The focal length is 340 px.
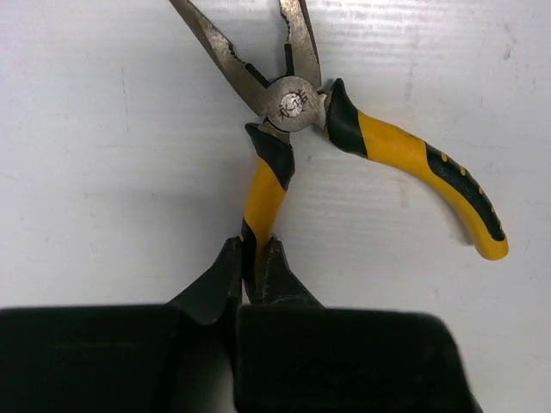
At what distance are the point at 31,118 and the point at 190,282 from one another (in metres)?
0.095

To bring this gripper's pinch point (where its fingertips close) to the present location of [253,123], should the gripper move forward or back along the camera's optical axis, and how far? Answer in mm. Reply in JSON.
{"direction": "back", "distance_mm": 27}

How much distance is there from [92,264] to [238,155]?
0.090 meters

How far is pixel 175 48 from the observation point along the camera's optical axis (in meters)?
0.117

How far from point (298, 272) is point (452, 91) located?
97mm

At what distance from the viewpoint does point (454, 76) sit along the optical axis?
119mm

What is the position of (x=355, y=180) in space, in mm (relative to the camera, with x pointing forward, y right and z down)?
(137, 35, -12)

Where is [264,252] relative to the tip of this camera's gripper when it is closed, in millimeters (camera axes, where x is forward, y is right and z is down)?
(-14, 4, 0)

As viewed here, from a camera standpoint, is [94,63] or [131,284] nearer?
[94,63]

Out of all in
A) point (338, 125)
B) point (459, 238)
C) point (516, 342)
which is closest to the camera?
point (338, 125)

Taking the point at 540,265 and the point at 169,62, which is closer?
the point at 169,62

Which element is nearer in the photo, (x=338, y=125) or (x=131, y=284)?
(x=338, y=125)

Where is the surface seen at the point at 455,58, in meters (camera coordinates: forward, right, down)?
(0.116, 0.065, -0.052)

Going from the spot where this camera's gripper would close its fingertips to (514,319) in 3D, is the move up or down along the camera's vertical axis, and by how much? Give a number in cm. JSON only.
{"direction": "down", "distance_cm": 3.9}

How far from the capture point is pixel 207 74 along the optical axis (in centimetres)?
12.0

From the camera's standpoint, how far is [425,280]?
6.26 inches

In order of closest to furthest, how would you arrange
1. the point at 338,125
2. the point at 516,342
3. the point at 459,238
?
the point at 338,125 → the point at 459,238 → the point at 516,342

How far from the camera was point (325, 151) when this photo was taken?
0.132m

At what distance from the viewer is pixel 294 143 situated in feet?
0.429

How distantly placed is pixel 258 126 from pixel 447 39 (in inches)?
2.77

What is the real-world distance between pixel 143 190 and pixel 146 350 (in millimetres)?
115

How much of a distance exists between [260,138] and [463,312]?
13.5 cm

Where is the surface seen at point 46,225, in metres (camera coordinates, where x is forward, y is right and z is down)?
(0.151, -0.100, 0.007)

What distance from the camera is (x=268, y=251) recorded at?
0.417ft

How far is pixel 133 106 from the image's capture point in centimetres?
12.6

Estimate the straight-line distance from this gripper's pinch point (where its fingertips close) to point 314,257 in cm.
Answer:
2.7

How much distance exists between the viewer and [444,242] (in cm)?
14.9
